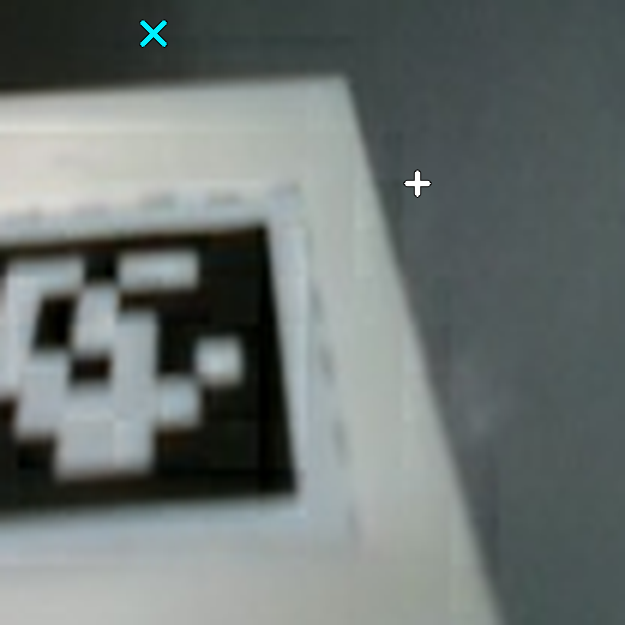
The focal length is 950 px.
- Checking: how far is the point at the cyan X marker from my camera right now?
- 13.2 cm
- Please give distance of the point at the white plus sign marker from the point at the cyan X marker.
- 4.2 cm
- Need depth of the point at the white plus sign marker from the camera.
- 14.5 cm
